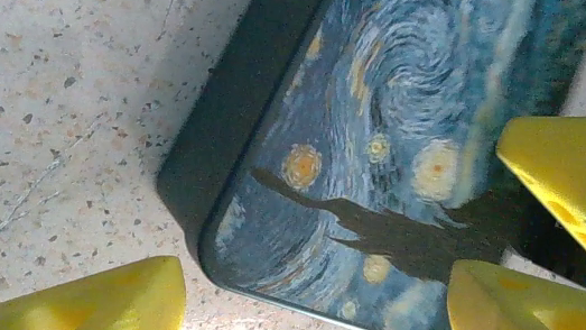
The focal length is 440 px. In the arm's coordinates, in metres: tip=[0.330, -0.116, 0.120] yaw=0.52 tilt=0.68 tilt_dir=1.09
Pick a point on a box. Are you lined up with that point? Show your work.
Box: pixel (399, 78)
Where the gripper would land if it went straight down: (248, 232)
Offset right in the picture ≈ 0.055 m
Offset up in the picture ≈ 0.041 m
Picture right, in the arm's axes = (cos(yaw), sin(yaw)) = (cos(0.52), sin(0.52)) = (0.868, 0.497)
Picture up, in the arm's axes = (-sin(yaw), cos(yaw)) = (-0.497, 0.868)
Move = offset right * picture right + offset up * picture up = 0.055 * (0.868, 0.497) + 0.041 * (-0.497, 0.868) = (0.027, 0.063) m
Goal = tip + move = (0.330, -0.116) + (0.027, 0.063) = (0.357, -0.053) m
Distance to move = sqrt(0.027^2 + 0.063^2) = 0.069 m
Lined up (within 0.02 m)? 0.069 >= 0.02, so no
